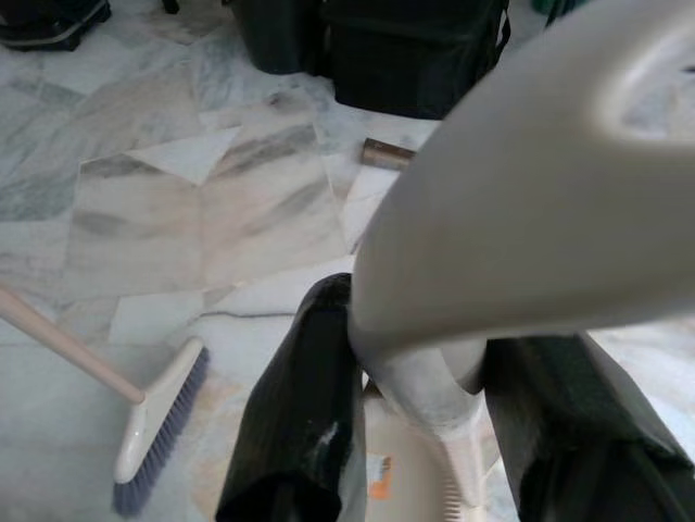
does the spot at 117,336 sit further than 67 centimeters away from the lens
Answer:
Yep.
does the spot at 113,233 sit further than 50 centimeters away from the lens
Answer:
Yep.
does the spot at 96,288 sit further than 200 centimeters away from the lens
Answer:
Nope.
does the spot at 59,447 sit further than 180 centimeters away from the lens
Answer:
Nope.
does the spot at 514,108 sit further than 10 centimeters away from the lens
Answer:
Nope.
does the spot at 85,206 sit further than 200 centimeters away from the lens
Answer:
Nope.
